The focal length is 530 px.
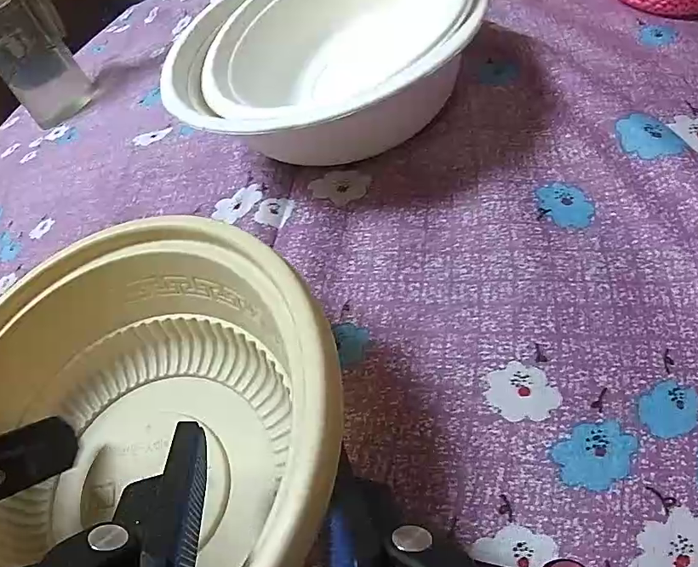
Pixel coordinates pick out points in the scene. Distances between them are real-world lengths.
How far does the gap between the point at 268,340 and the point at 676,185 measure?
0.486ft

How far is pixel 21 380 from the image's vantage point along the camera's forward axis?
0.503ft

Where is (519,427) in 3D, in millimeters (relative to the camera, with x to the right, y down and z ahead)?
(46, 37, 130)

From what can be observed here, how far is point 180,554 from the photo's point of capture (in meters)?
0.075

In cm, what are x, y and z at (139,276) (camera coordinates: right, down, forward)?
(-6.7, -0.3, 15.8)

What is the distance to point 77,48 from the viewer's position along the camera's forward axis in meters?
1.379

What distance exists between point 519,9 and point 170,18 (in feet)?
1.253

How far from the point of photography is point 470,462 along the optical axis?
0.128 meters

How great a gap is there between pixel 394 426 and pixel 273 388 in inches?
1.40

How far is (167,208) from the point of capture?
248 mm

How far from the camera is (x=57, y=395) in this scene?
16.0cm

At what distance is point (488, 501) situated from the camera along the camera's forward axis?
0.120m

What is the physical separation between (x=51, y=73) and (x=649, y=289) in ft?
1.519

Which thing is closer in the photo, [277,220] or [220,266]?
[220,266]

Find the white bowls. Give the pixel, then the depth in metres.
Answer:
(342, 54), 0.260 metres

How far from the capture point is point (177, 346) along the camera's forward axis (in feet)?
0.537

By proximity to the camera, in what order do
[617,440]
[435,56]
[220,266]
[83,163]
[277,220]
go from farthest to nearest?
[83,163] > [277,220] > [435,56] > [220,266] > [617,440]

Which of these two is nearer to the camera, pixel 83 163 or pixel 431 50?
pixel 431 50
